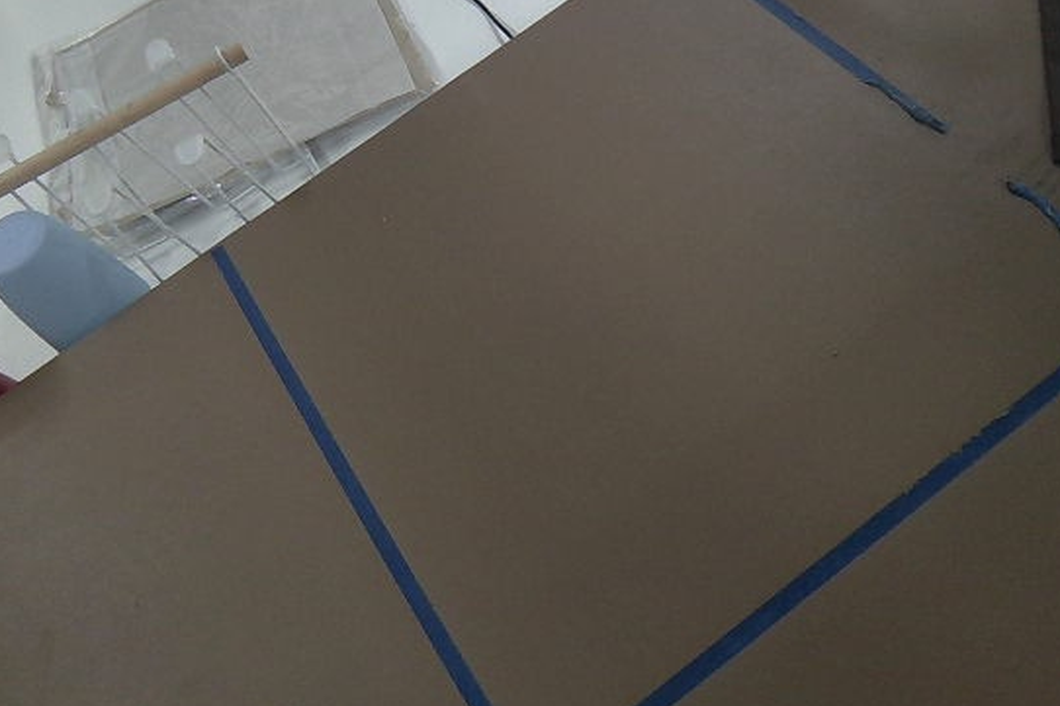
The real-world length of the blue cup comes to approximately 9 centimeters.
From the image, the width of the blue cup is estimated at 7 centimeters.
